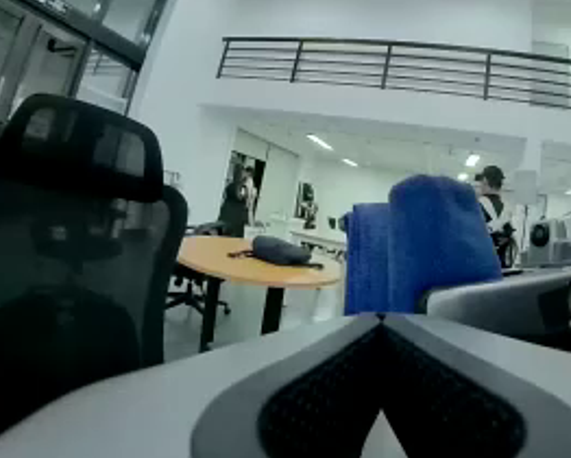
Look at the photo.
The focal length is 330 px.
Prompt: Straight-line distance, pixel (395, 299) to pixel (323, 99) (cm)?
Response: Looks like 459.8 centimetres.

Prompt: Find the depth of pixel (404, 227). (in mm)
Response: I'd say 156 millimetres.

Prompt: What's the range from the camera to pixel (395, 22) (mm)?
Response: It's about 3947 millimetres away.

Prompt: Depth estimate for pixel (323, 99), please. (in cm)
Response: About 434.4 centimetres.

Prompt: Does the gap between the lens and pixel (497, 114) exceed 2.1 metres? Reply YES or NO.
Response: YES.

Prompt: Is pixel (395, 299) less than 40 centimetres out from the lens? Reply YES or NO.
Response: YES.

